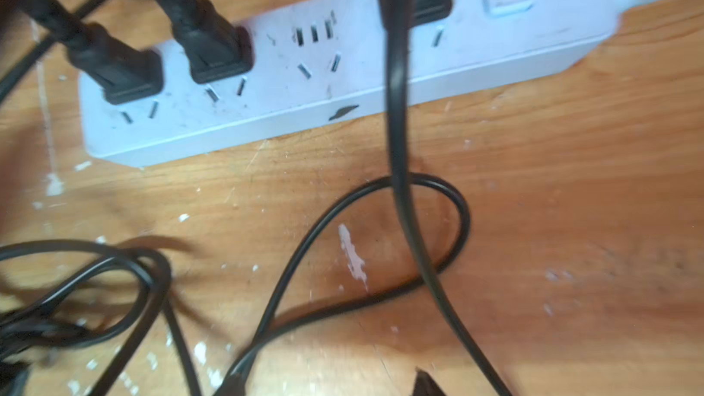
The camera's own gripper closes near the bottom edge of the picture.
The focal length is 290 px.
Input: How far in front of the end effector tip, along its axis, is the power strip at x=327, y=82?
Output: 7.3 cm.
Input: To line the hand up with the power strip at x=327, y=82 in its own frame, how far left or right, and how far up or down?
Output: Left 0.2 cm, up 8.3 cm.
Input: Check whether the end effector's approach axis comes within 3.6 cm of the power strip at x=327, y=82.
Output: No.
